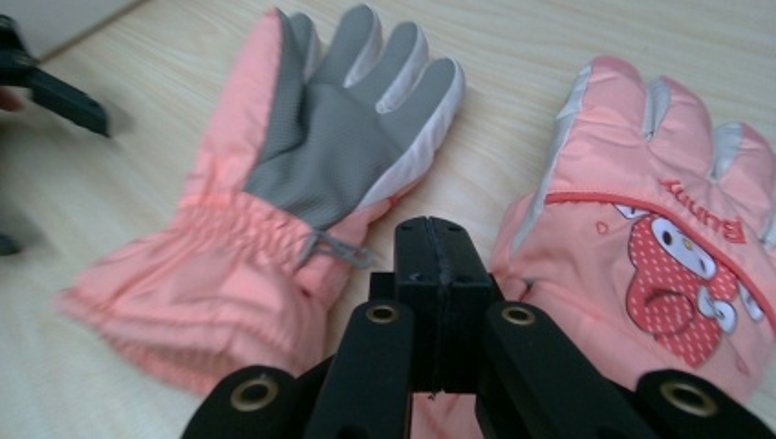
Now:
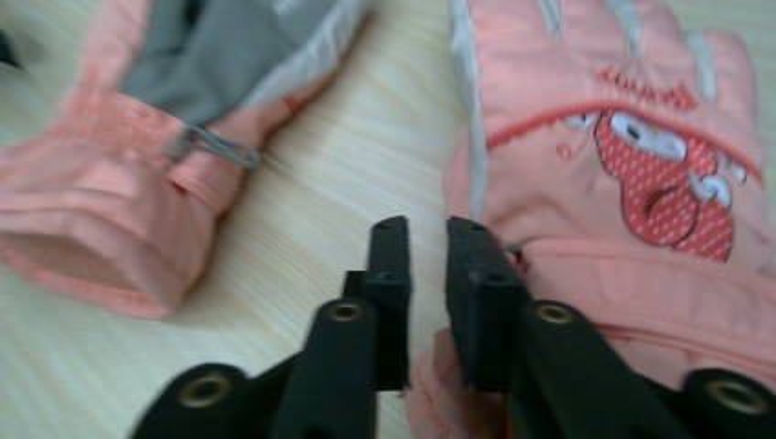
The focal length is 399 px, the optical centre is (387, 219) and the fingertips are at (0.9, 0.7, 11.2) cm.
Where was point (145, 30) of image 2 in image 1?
[266, 130]
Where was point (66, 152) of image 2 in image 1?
[205, 256]
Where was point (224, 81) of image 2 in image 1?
[343, 185]
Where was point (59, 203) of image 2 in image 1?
[218, 319]
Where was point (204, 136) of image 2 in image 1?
[328, 242]
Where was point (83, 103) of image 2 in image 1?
[210, 200]
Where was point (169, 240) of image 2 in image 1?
[304, 348]
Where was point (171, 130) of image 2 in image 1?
[300, 236]
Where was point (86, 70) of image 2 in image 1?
[210, 165]
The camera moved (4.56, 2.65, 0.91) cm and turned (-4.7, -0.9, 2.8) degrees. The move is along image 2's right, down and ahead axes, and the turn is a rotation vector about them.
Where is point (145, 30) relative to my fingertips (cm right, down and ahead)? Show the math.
Match in image 1: (266, 130)
Lens distortion: small
Without the rotation = (266, 130) rotated by (4.7, 0.9, -2.8) degrees = (265, 101)
Parallax in x = 265 - 145 = 120 px
Pixels from centre = 265 - 387 = -122 px
Depth = (focal length * move right - pixels from centre * move ahead) / parallax = (399 * 4.56 - (-122) * 0.91) / 120 = (1819.44 - (-111.02)) / 120 = 1930.46 / 120 = 16.1 cm
Right of the camera ~ -9.9 cm
Down from the camera ~ -7.7 cm
From the fingertips = (right, down, depth) - fingertips = (-9.9, -7.7, 16.1) - (0.9, 0.7, 11.2) = (-10.8, -8.4, 4.9) cm
Between the fingers? no
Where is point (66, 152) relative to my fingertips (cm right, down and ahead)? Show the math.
Match in image 1: (205, 256)
Lens distortion: small
Without the rotation = (205, 256) rotated by (4.7, 0.9, -2.8) degrees = (215, 232)
Parallax in x = 215 - 66 = 149 px
Pixels from centre = 215 - 387 = -172 px
Depth = (focal length * move right - pixels from centre * move ahead) / parallax = (399 * 4.56 - (-172) * 0.91) / 149 = (1819.44 - (-156.52)) / 149 = 1975.96 / 149 = 13.3 cm
Right of the camera = (x - centre x) * depth / focal length = (66 - 387) * 13.3 / 399 = -10.7 cm
Down from the camera = (y - centre y) * depth / focal length = (152 - 219) * 13.3 / 399 = -2.2 cm
From the fingertips = (right, down, depth) - fingertips = (-10.7, -2.2, 13.3) - (0.9, 0.7, 11.2) = (-11.6, -2.9, 2.1) cm
Between the fingers? no
